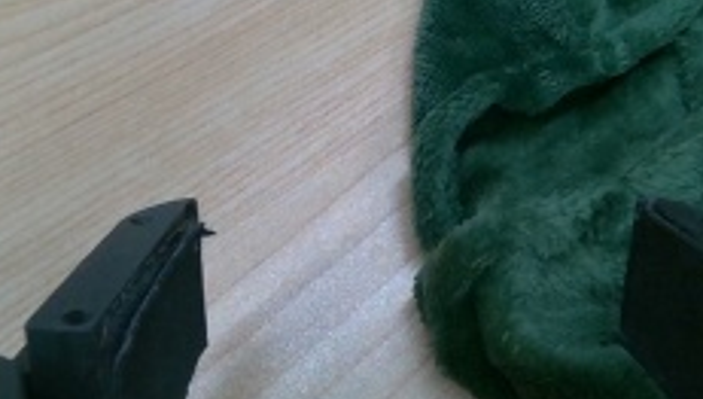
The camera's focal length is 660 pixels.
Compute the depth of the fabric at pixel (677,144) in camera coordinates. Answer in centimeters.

14.3 centimeters.

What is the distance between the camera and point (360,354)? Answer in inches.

5.4 inches.

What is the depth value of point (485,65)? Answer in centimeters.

15.6 centimeters.

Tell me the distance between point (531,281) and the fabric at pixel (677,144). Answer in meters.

0.052 meters.

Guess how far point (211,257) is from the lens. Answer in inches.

5.7 inches.

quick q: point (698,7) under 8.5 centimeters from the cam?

No.

